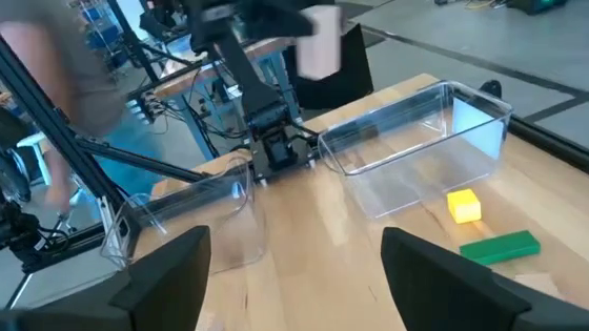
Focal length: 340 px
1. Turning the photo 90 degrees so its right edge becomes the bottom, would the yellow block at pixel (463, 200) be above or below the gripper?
below
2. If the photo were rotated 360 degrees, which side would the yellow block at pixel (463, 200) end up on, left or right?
right
